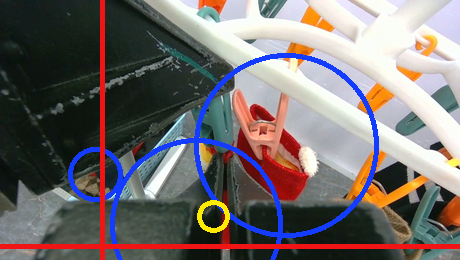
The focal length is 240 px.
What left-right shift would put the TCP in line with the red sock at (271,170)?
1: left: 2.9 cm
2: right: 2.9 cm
2
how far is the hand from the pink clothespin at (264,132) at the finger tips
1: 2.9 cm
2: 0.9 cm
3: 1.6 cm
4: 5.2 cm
1
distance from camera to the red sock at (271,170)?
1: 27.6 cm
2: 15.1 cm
2
